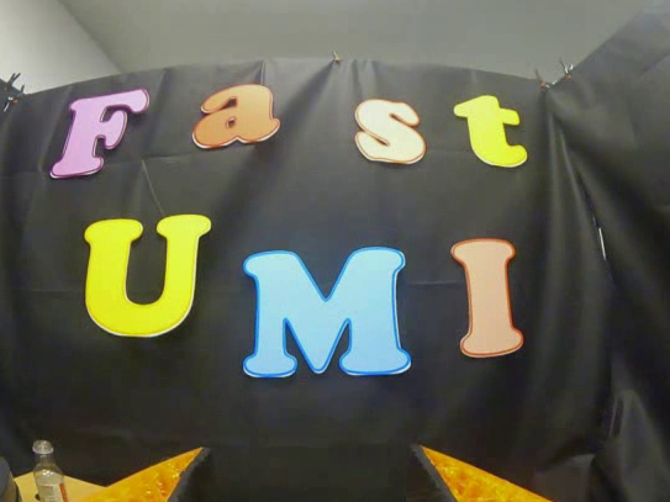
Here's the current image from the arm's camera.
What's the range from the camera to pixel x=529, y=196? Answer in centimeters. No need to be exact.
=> 96 centimeters
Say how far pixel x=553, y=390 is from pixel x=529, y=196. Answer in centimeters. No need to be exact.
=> 56 centimeters
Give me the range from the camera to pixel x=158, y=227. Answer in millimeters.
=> 904 millimeters
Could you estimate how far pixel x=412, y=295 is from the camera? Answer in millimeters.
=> 864 millimeters
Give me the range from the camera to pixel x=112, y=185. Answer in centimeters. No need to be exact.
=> 95 centimeters
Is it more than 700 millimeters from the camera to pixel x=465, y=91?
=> Yes
